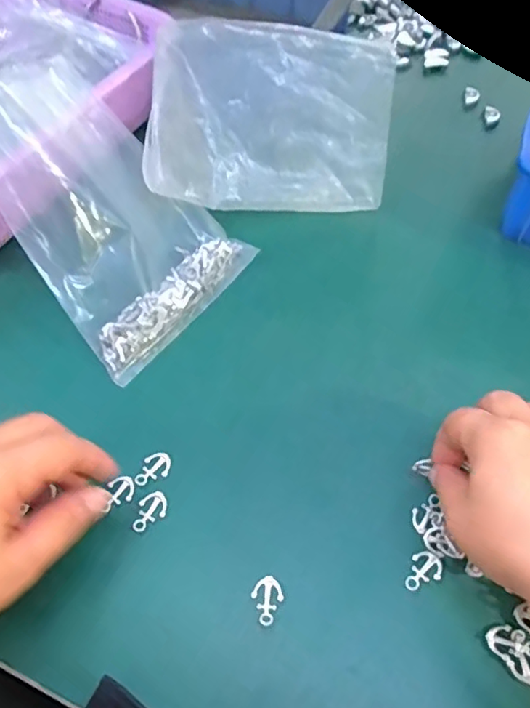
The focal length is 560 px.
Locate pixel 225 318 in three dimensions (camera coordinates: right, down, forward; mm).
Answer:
(-28, -25, 403)

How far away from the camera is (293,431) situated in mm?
361

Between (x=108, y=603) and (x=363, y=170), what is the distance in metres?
0.351

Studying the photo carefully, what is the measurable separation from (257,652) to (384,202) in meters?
0.345

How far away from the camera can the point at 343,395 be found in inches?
14.83

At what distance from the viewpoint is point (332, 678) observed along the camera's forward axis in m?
0.282

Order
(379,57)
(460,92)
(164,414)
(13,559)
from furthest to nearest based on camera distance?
(460,92), (379,57), (164,414), (13,559)

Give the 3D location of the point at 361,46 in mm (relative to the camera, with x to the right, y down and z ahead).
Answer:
(72, -227, 414)

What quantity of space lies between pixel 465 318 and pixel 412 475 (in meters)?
0.133

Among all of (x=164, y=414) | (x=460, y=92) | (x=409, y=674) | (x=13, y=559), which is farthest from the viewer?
(x=460, y=92)

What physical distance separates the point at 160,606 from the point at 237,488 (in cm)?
7.7

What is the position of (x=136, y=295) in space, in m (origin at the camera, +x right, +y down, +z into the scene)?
(-0.090, -0.041, 0.390)

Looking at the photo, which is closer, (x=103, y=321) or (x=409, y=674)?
(x=409, y=674)

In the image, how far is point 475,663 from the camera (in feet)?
0.938

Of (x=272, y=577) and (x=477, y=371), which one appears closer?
(x=272, y=577)

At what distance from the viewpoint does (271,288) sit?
420mm

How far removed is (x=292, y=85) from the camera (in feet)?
1.362

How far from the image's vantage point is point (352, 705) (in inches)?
10.87

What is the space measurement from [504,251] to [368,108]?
0.502ft

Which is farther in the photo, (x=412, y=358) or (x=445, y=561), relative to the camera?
(x=412, y=358)

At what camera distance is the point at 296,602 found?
0.984 ft

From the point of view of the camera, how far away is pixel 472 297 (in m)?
0.418

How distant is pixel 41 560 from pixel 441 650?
20.5 centimetres
